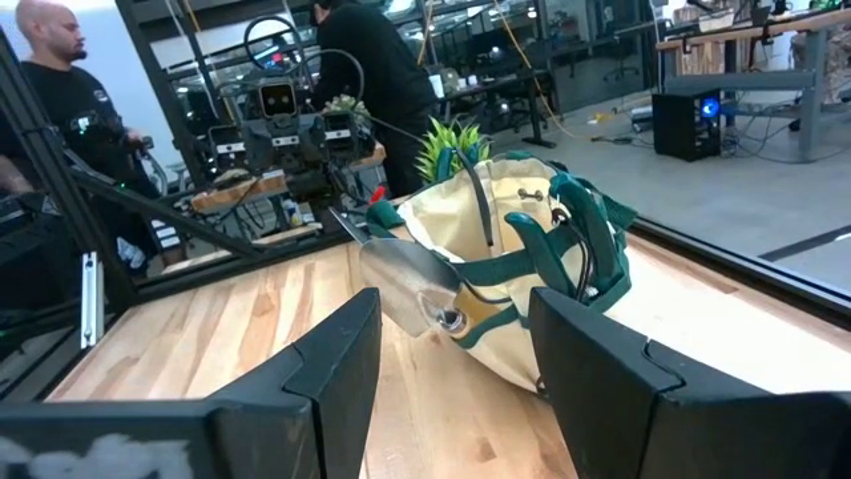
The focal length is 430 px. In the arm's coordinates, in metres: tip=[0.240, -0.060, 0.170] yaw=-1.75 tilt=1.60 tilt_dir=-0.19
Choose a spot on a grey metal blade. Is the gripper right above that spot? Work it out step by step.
Grey metal blade: pixel (414, 282)
Going straight down, the gripper lands: below the image
Error right in the image ~ -0.027 m
Error up in the image ~ 0.116 m
Image right, in the arm's axes = (cos(yaw), sin(yaw)) = (cos(-1.75), sin(-1.75)) = (-0.178, -0.984)
Image up, in the arm's axes = (-sin(yaw), cos(yaw)) = (0.984, -0.178)
Move = error right * image right + error up * image up = -0.027 * (-0.178, -0.984) + 0.116 * (0.984, -0.178) = (0.119, 0.006) m
Goal = tip + move = (0.240, -0.060) + (0.119, 0.006) = (0.359, -0.054) m
Length of the move = sqrt(0.119**2 + 0.006**2) = 0.119 m
Lined up (within 0.02 m)? 0.119 >= 0.02, so no
